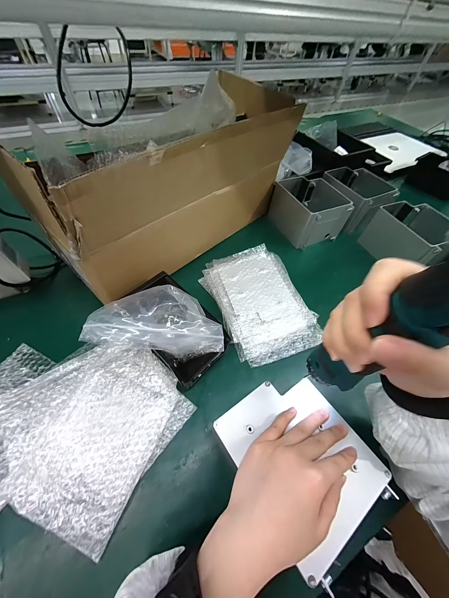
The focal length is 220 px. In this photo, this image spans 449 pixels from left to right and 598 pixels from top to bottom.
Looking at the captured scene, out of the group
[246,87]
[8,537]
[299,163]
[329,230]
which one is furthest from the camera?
[299,163]

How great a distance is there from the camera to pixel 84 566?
0.24 m

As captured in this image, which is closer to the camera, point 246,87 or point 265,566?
point 265,566

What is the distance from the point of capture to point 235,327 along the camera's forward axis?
1.358 feet

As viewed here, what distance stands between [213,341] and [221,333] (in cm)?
1.5

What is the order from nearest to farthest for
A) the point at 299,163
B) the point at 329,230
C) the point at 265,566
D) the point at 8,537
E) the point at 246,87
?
the point at 265,566 < the point at 8,537 < the point at 246,87 < the point at 329,230 < the point at 299,163

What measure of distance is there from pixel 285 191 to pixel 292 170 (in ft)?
0.59

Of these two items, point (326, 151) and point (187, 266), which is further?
point (326, 151)

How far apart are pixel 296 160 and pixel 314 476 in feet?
2.39

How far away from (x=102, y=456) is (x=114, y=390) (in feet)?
0.27

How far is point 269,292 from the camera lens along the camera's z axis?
458 millimetres

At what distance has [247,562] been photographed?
16.7 centimetres

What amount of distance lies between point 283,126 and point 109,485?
25.58 inches

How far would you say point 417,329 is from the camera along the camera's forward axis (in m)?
0.12

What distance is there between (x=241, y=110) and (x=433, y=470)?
69.7 cm

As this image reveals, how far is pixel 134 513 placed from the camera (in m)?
0.28

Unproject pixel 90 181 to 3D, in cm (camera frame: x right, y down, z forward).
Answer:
(-14.0, -12.2, 23.1)

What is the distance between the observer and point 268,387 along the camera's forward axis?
274 mm

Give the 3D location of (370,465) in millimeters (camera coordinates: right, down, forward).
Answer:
(156, 177, 236)

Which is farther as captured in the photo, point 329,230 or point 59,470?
point 329,230

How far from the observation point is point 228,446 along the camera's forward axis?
9.29 inches

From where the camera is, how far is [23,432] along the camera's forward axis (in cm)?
30.4

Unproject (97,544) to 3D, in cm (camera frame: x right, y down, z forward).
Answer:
(-14.4, 28.0, 25.2)
